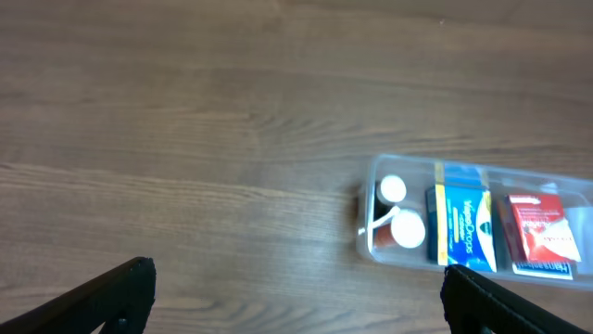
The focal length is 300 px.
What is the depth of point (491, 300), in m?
0.07
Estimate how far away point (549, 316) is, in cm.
6.3
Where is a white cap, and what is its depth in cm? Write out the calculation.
Location: (409, 230)
Edge pixels: (408, 210), (408, 248)
Span in pixels = 248 - 210 = 38 px
Real span ≈ 3.8 cm
Distance from the camera = focal length · real span / span in pixels = 300 · 3.8 / 38 = 30.0 cm
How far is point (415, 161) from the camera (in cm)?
38.2
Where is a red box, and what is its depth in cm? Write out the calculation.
Location: (540, 239)
Edge pixels: (529, 194), (547, 262)
Span in pixels = √((547 - 529)² + (262 - 194)²) = 70 px
Real span ≈ 8.7 cm
Distance from the camera = focal length · real span / span in pixels = 300 · 8.7 / 70 = 37.3 cm
